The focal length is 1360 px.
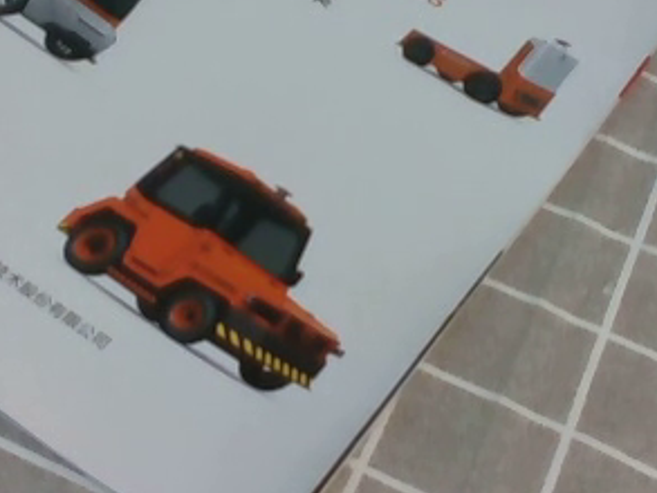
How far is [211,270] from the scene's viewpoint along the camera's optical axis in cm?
38.8

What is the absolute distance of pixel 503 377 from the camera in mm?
385

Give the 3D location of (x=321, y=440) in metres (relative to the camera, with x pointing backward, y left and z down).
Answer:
(-0.359, 0.002, 0.051)

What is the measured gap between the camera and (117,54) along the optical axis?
43.2 centimetres

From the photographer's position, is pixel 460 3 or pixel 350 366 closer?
pixel 350 366

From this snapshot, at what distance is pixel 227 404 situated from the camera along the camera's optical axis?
0.361 meters

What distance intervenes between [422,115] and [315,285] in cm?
8.2

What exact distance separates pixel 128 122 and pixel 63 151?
0.024 m

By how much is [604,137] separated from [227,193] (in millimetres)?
132

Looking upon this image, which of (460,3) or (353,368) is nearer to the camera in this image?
(353,368)

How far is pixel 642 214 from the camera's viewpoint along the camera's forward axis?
0.435m

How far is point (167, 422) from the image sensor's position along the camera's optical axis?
35.4cm

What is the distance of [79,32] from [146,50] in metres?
0.022

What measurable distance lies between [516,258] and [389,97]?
0.235 feet

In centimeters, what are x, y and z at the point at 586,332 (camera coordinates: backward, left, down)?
(-40.0, -7.6, 2.5)

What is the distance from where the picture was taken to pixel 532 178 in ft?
1.420

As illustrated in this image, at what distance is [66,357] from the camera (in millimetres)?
361

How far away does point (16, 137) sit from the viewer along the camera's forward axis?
0.404 metres

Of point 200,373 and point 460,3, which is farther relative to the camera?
point 460,3

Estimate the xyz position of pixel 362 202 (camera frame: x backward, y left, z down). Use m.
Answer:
(-0.414, -0.010, -0.013)

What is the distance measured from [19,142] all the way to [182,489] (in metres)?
0.123
